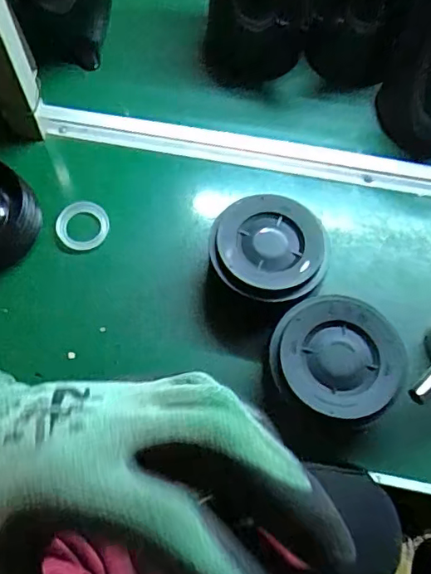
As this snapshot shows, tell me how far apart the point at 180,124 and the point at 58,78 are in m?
0.169

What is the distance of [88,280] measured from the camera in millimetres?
620

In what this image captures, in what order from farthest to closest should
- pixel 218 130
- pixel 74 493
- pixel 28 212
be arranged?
pixel 218 130 > pixel 28 212 > pixel 74 493

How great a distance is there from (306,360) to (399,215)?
228 mm

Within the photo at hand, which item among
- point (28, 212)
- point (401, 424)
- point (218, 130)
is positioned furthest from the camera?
point (218, 130)

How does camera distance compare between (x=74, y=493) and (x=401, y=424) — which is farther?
(x=401, y=424)

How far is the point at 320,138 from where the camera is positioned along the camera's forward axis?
677 mm

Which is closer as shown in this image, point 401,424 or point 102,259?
point 401,424

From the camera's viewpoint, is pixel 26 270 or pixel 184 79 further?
pixel 184 79

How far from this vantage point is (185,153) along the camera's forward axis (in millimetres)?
662

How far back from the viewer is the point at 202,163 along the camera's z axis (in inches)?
25.74

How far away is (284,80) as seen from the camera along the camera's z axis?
27.10 inches

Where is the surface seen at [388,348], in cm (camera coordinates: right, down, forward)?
(15.3, 5.5, 51.4)

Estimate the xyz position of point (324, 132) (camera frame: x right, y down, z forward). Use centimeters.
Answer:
(13.0, -18.8, 67.8)

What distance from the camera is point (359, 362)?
20.04 inches

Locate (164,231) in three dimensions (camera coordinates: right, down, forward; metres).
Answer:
(-0.059, -0.065, 0.629)

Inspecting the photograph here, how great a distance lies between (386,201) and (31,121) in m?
0.424

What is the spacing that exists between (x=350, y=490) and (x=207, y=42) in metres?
0.532

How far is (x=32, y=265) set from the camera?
0.614m

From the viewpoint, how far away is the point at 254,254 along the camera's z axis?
563 mm

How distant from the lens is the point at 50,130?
2.181ft

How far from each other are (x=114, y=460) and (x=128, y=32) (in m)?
0.649

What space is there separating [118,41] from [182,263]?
1.009ft
